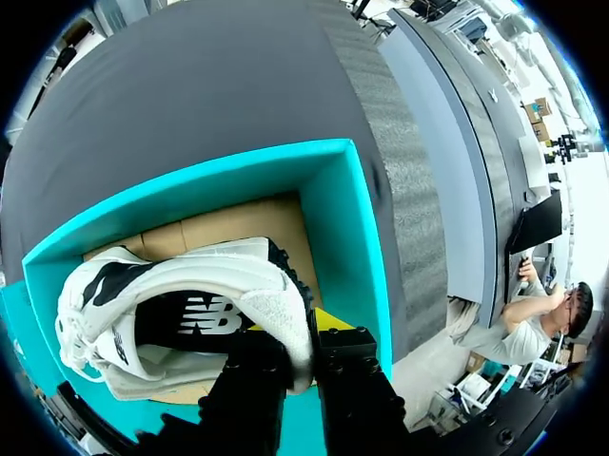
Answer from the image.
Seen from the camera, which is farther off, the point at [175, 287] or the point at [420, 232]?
the point at [420, 232]
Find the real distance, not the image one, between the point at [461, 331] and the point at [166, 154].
1.253 m
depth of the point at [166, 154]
0.206 m
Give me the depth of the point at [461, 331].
0.688 m
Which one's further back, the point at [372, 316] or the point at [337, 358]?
the point at [372, 316]
